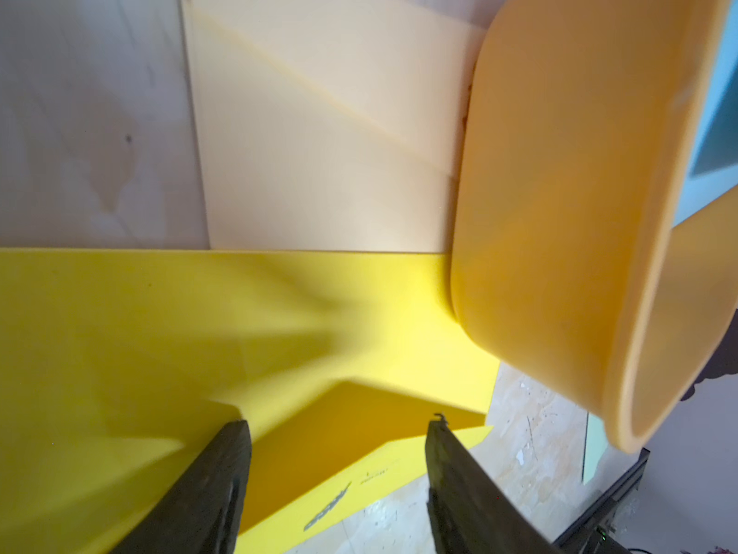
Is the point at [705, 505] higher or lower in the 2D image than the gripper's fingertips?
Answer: In the 2D image, the point at [705, 505] appears lower than the gripper's fingertips.
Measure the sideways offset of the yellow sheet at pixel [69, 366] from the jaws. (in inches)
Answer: That's 2.3 inches to the left.
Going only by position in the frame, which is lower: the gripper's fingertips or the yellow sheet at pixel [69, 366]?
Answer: In the frame, the gripper's fingertips appear lower than the yellow sheet at pixel [69, 366].
